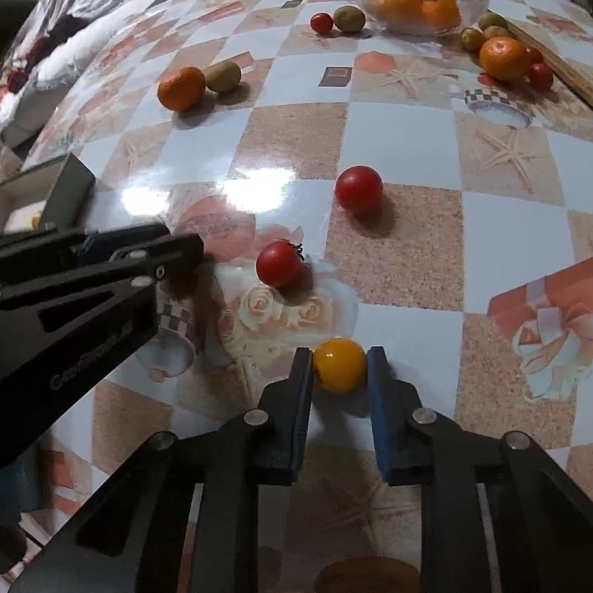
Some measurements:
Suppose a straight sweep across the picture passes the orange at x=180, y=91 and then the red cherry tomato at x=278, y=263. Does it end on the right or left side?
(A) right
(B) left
(A) right
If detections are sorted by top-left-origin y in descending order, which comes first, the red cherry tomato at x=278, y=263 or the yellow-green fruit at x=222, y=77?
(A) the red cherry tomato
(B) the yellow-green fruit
(A) the red cherry tomato
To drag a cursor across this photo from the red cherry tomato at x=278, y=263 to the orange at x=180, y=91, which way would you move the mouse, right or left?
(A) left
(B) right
(A) left
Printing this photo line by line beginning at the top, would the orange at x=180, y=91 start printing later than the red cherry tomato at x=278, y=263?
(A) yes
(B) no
(B) no
